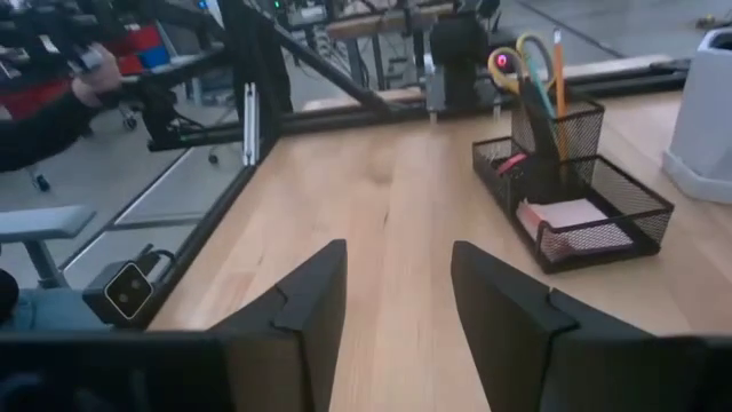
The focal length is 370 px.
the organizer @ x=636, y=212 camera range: 0.33 m
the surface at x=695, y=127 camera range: 0.37 m
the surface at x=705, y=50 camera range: 0.34 m
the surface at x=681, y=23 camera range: 3.12 m
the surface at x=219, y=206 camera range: 0.53 m
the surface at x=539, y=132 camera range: 0.40 m
